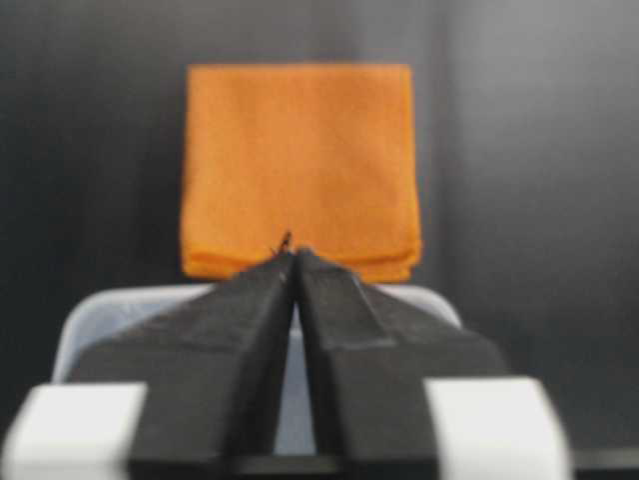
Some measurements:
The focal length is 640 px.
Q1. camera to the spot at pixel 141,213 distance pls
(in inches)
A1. Its depth is about 16.3 in.

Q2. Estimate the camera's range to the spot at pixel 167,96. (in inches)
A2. 17.5 in or so.

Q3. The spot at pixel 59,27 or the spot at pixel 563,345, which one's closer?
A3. Closer: the spot at pixel 563,345

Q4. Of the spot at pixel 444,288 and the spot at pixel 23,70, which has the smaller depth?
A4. Looks like the spot at pixel 444,288.

